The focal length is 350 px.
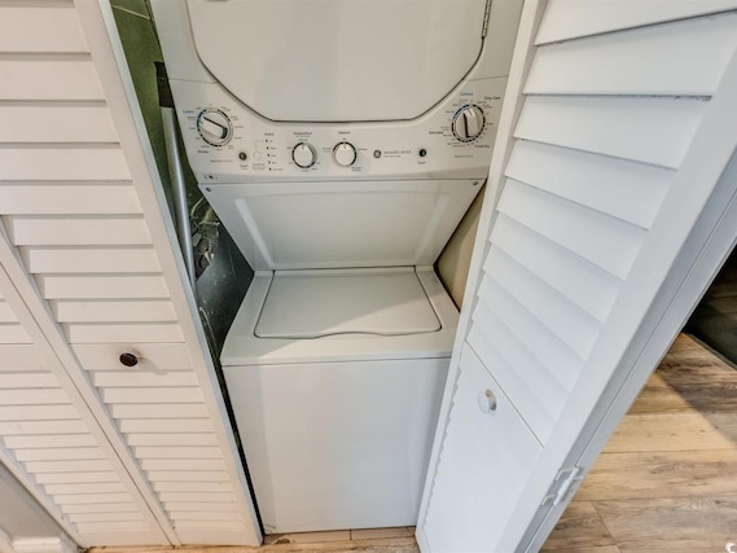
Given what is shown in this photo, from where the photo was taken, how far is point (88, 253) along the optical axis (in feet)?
2.23

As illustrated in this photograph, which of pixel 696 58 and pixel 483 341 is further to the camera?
pixel 483 341

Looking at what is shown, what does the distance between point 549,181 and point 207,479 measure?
1.26 m

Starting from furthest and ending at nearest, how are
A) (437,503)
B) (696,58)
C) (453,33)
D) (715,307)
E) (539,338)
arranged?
(715,307) > (437,503) > (453,33) > (539,338) > (696,58)

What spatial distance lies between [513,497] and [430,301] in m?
0.54

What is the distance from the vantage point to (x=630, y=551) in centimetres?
141

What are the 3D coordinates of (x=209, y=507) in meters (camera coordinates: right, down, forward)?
(-0.56, 0.80, 1.20)

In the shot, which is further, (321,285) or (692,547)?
(692,547)

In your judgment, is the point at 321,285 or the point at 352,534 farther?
the point at 352,534

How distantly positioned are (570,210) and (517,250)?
0.13 meters

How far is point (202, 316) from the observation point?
0.95 metres

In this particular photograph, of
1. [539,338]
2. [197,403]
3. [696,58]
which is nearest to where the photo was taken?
[696,58]

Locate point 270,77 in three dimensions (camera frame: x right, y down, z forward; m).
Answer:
(-0.20, -0.41, 0.72)

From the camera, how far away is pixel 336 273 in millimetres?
1237

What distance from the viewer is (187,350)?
0.83 metres

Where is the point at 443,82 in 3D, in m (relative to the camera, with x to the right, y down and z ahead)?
(0.16, -0.42, 0.76)

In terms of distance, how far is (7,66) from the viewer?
52cm

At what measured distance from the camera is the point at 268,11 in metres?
0.66

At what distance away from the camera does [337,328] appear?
98 cm

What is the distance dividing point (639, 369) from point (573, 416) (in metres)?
0.11

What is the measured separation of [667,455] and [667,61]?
2110 mm

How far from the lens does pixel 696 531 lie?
1470 mm

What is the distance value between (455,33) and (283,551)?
179cm
